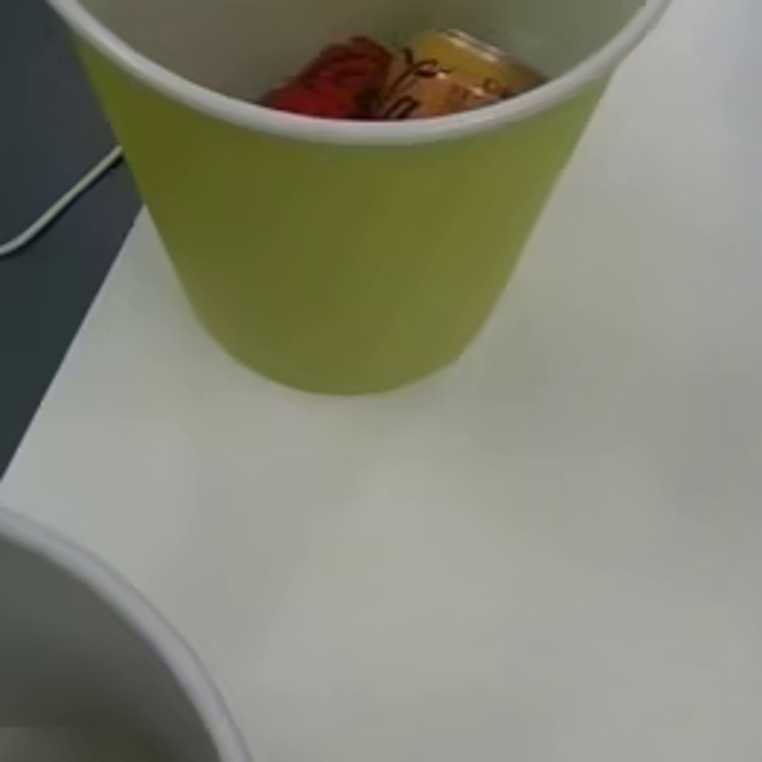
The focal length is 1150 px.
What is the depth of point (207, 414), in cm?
53.2
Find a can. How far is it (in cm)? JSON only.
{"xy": [431, 71], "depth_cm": 50.0}
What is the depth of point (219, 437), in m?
0.529
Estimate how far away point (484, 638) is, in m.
0.515
